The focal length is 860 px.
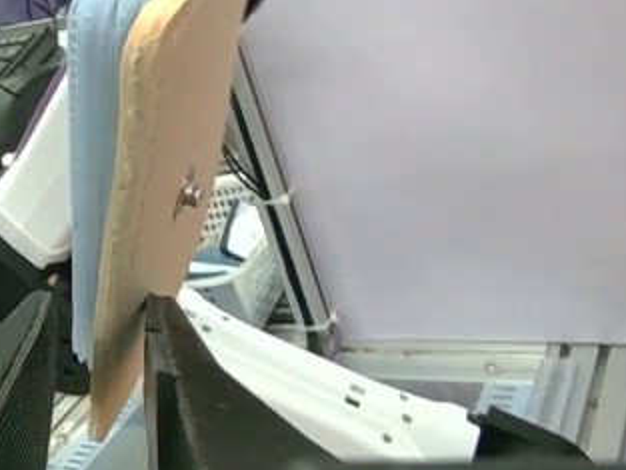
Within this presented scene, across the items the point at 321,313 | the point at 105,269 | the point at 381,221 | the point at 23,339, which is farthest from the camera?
the point at 321,313

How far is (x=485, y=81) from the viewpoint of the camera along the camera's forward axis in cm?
70.3

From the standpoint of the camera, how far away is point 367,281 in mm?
844

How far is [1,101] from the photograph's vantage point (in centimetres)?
56.6

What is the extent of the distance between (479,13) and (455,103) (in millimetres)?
76

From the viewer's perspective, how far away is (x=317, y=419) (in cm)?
47.2

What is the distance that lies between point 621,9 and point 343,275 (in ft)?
1.113

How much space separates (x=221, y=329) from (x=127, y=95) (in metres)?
0.386

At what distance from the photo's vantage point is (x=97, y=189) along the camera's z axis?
0.130 metres

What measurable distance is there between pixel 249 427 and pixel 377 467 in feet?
0.183

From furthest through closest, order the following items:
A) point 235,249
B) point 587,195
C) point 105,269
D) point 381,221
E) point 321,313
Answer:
point 235,249 > point 321,313 > point 381,221 > point 587,195 > point 105,269

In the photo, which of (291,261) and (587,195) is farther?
(291,261)

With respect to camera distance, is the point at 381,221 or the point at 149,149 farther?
the point at 381,221

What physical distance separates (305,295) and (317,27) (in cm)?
25.9

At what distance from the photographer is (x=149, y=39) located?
0.115m

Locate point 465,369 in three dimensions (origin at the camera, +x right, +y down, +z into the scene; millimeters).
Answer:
(127, 116, 798)

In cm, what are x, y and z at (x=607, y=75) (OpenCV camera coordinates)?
(20.6, -11.6, 66.9)

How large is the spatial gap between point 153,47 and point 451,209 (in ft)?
2.199

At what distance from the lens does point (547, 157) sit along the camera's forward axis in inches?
28.26

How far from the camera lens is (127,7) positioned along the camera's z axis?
0.117 meters

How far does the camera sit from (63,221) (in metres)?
0.458

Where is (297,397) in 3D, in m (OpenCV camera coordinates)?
(-0.011, 0.088, 0.478)

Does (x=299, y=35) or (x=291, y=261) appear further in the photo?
(x=291, y=261)
